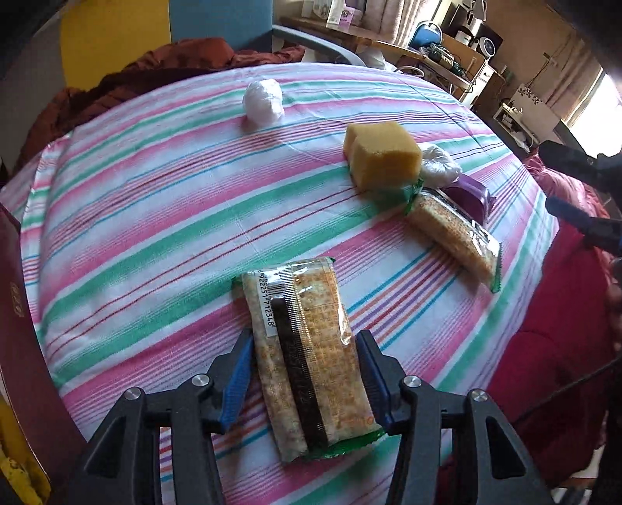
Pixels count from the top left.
### depth of the cracker packet at (306, 349)
10.5 centimeters

### Where in the image do you see a purple pouch, and how far from the camera (in cm)?
(470, 196), 17.6 centimeters

### Point to the yellow sponge, then give the depth in cm.
(383, 154), 16.1 centimeters

### How far into the scene is the spot at pixel (175, 353), counting from the camera?
11.3 centimeters

### Please report the distance between the lens and the white wrapped ball at (441, 166).
17.8 centimeters

